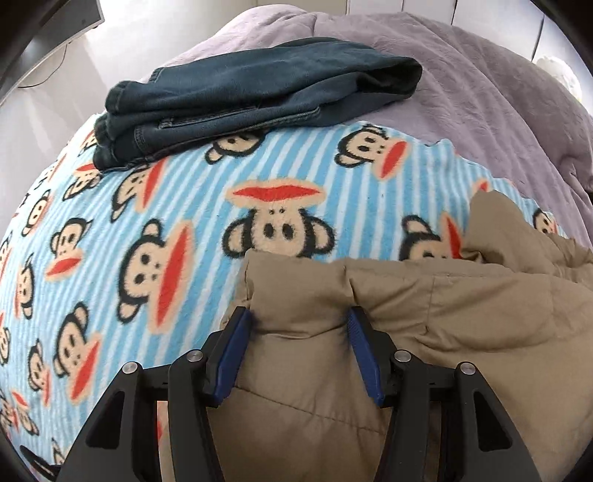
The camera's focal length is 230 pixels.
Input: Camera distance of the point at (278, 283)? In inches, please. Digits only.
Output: 4.8
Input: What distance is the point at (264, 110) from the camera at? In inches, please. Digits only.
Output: 7.8
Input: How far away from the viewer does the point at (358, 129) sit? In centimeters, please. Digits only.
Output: 21.4
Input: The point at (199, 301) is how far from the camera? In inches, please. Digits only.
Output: 5.2
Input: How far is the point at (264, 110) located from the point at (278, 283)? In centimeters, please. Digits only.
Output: 17.9
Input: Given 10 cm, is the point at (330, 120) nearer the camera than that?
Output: No.
